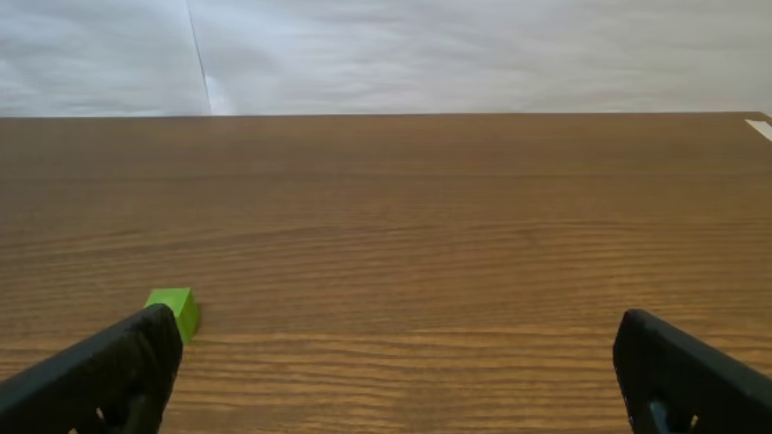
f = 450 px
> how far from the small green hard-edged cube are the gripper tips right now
250 mm.
